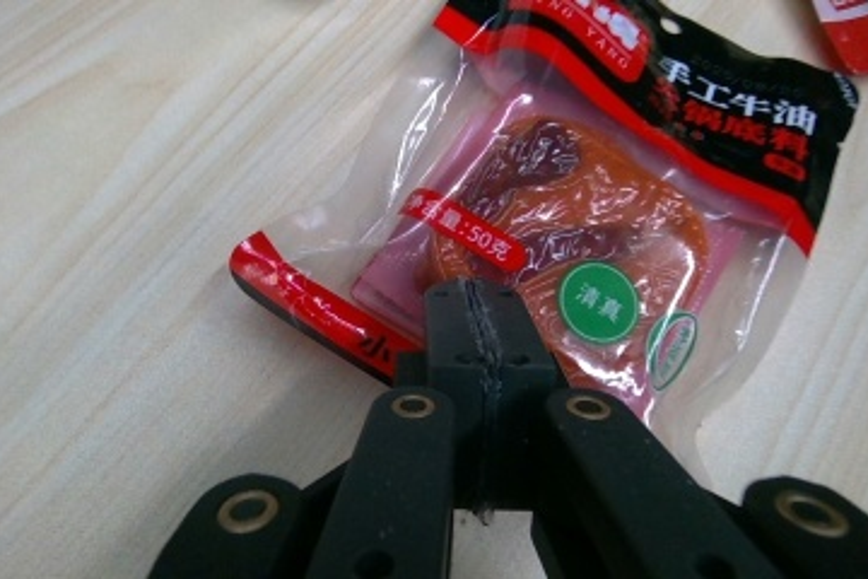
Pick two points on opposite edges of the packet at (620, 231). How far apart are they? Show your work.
Real span: about 12.1 cm
Endpoints: (372, 132), (788, 298)
Span in the image = sqrt((788 - 372)^2 + (298 - 132)^2) = 448 px
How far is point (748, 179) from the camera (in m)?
0.137
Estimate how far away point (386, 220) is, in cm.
13.4
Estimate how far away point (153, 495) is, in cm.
11.1
